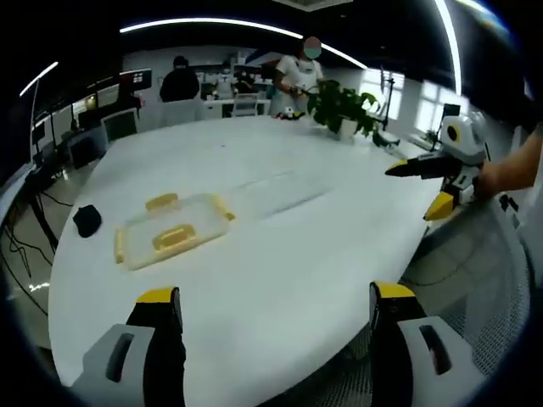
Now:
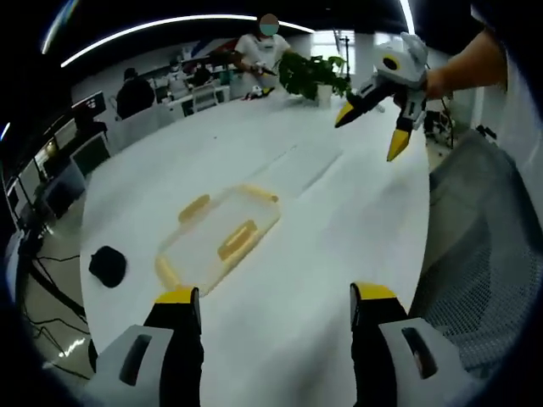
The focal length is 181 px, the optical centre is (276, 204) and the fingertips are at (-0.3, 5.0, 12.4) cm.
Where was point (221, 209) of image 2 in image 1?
[184, 209]
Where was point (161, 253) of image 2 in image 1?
[126, 228]
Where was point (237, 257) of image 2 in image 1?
[170, 252]
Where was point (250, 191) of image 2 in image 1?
[216, 202]
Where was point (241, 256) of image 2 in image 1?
[174, 253]
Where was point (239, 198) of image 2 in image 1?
[203, 206]
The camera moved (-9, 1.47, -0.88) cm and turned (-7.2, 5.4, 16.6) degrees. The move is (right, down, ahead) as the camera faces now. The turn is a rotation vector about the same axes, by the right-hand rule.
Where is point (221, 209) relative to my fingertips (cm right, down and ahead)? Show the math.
Same point in image 1: (184, 209)
Lens distortion: too large to triangulate
Depth ≈ 28.0 cm
Right of the camera ≈ -8.8 cm
Down from the camera ≈ 0.8 cm
Offset = (right, down, depth) - fingertips = (-8.8, 0.8, 28.0) - (-0.3, 5.0, 12.4) = (-8.5, -4.2, 15.6) cm
Would closing now pinch that exact spot? no
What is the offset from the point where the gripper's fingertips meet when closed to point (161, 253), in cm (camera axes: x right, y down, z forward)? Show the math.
Same point in image 1: (126, 228)
Lens distortion: too large to triangulate
Depth ≈ 21.8 cm
Right of the camera ≈ -16.7 cm
Down from the camera ≈ 7.3 cm
Offset = (right, down, depth) - fingertips = (-16.7, 7.3, 21.8) - (-0.3, 5.0, 12.4) = (-16.4, 2.3, 9.4) cm
Would closing now pinch that exact spot? no
